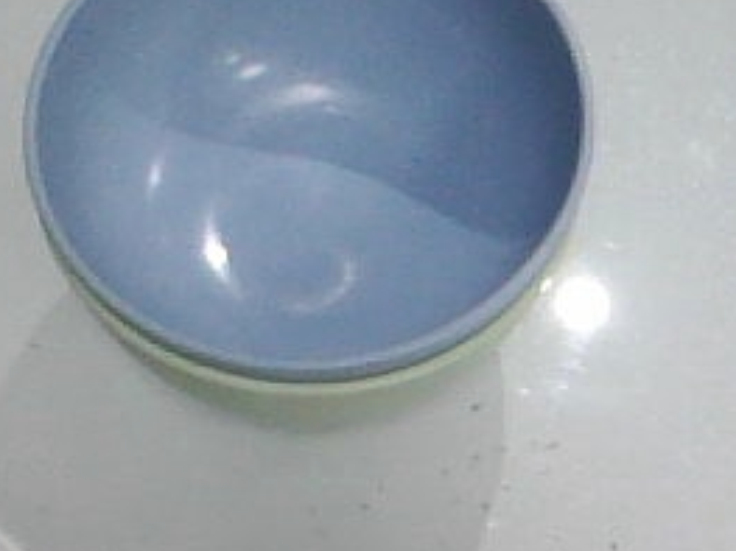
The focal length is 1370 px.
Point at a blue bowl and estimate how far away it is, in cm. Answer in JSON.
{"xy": [306, 135], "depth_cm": 38.7}
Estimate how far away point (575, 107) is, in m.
0.33
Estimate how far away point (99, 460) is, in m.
0.37
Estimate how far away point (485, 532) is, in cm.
36.2
